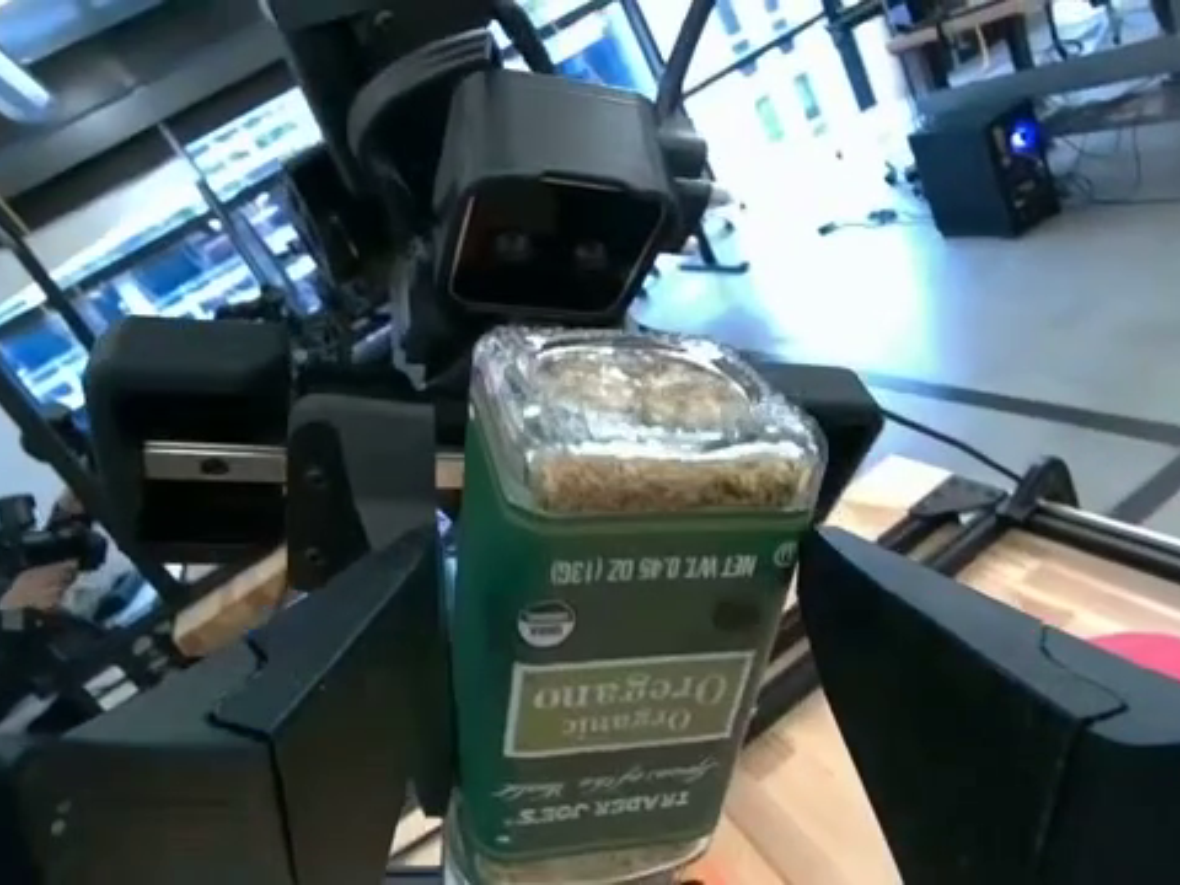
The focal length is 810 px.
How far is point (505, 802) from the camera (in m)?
0.113
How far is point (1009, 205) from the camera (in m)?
3.223
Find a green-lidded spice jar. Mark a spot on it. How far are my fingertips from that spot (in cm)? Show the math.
Where the fingertips would meet: at (638, 575), depth ≈ 10.9 cm
Green-lidded spice jar: at (642, 458), depth ≈ 9.3 cm
Ahead = object depth - fingertip depth = 9.3 - 10.9 = -1.6 cm
Right of the fingertips ≈ -0.1 cm
Down from the fingertips ≈ -1.6 cm
Straight-line distance = √(ahead² + right² + down²) = √((-1.6)² + (-0.1)² + (-1.6)²) = 2.3 cm
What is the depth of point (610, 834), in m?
0.121
